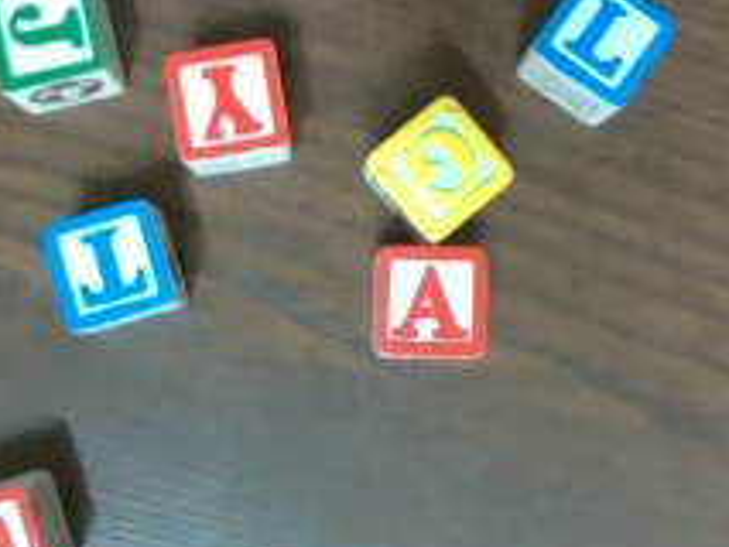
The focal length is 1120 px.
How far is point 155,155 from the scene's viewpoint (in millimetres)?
331

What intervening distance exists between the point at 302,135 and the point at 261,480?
103 millimetres

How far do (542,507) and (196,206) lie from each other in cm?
13.6

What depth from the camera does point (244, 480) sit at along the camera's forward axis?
0.328 metres

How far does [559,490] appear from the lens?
331 mm

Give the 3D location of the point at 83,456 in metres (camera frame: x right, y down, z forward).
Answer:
(-0.083, 0.054, 0.327)

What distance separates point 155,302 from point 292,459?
0.216 ft

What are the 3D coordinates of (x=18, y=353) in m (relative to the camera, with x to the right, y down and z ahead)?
(-0.102, 0.024, 0.327)

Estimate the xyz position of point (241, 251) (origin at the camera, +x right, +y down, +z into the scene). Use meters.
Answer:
(-0.037, -0.006, 0.331)

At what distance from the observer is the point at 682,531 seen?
0.332 m

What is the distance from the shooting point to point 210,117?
0.992 ft

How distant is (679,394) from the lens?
1.096 ft

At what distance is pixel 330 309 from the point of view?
331 mm

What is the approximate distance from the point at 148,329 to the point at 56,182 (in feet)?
0.169

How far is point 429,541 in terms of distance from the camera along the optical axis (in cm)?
32.9

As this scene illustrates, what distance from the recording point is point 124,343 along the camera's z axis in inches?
12.93

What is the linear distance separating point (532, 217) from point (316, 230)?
65mm
